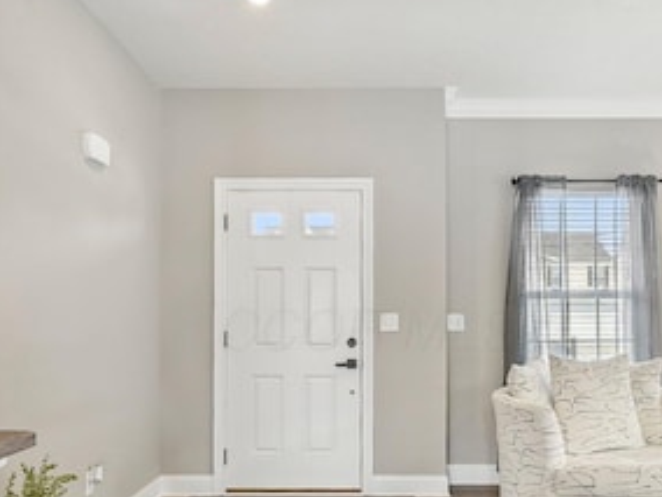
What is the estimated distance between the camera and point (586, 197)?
4245mm

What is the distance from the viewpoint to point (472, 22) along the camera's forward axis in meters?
3.23

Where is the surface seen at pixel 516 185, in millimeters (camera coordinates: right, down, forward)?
(1259, -402, 4261)

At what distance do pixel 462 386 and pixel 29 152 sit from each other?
2.92 meters

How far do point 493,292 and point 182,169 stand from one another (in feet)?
7.20

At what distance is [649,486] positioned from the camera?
2734mm

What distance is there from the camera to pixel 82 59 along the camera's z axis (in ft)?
10.3

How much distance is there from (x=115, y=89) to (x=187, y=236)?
3.28 ft

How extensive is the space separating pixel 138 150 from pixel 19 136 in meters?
1.25

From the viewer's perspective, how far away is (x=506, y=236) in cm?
428

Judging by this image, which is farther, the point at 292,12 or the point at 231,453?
the point at 231,453

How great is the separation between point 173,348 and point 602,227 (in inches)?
116

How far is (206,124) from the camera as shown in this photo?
4.21 m

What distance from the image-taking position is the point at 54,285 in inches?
108

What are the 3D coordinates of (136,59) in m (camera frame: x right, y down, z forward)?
(-1.08, -1.04, 3.81)

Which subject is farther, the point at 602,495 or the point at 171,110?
the point at 171,110

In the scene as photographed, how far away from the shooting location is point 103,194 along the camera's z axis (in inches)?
129

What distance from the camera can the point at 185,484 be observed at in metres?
3.92

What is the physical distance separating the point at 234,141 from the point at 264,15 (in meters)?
1.09

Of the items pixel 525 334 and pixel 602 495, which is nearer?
pixel 602 495

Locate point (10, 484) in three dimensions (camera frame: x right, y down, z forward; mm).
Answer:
(-1105, 825, 2169)
